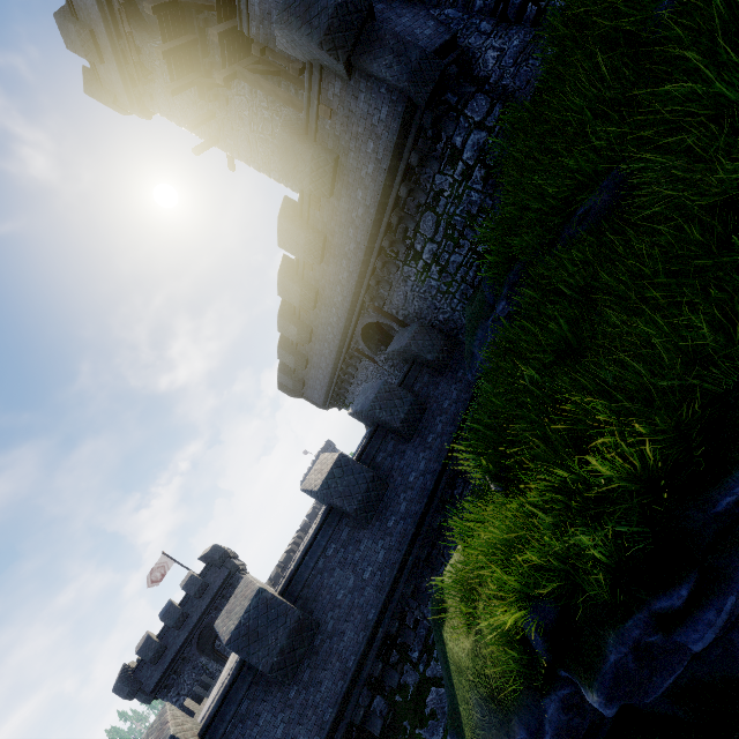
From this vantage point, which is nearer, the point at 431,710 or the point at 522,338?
the point at 522,338

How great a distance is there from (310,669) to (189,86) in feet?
70.9

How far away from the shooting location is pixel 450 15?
9.47 metres

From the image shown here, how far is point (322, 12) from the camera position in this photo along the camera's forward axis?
8.08 metres

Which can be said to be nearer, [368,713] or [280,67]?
[368,713]

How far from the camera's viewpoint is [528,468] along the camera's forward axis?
17.2 feet

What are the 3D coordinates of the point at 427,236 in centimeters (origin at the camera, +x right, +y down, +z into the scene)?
(188, -429, 1189)

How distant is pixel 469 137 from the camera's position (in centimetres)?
921

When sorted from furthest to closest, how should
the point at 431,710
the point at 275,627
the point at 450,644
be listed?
1. the point at 431,710
2. the point at 275,627
3. the point at 450,644

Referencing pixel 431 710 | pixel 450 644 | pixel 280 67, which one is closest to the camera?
pixel 450 644

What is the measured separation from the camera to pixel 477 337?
32.0 ft

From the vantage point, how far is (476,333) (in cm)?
976

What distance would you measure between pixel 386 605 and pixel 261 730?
379 cm

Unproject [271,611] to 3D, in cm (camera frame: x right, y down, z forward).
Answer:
(-237, 589, 899)

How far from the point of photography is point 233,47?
45.3 ft

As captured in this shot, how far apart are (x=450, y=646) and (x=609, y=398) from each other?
16.1ft

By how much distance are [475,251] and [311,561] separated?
33.7ft

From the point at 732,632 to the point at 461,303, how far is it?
10958 mm

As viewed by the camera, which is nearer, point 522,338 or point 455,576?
point 522,338

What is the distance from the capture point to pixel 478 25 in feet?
30.5

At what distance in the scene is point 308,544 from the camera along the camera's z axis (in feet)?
33.9

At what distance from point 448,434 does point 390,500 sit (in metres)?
3.09

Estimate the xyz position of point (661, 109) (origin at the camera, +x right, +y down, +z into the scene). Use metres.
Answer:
(3.49, -3.12, 4.42)
